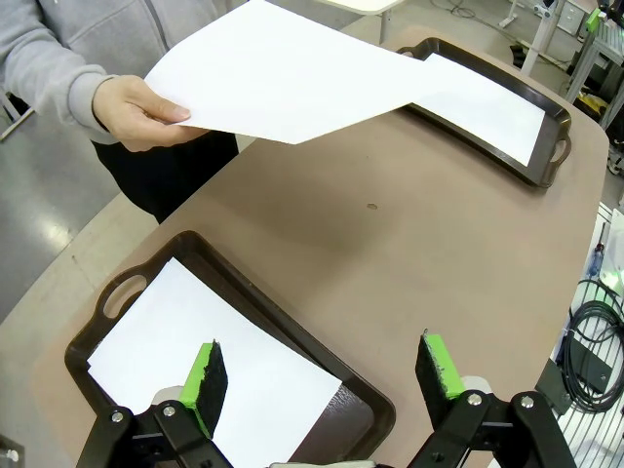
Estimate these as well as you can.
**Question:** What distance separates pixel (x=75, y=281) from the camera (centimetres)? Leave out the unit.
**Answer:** 143.2

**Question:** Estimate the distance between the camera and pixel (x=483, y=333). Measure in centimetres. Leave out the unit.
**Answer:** 43.7

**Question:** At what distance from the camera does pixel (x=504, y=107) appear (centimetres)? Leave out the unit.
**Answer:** 63.1

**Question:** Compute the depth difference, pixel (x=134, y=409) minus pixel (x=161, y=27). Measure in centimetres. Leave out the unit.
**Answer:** -6.3

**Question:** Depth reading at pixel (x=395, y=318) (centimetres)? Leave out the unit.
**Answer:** 45.5

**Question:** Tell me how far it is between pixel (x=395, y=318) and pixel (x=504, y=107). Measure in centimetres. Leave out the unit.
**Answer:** 51.3

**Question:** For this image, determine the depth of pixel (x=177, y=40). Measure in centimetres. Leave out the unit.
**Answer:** 49.0

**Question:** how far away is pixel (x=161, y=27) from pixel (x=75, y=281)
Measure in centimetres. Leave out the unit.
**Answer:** 143.5

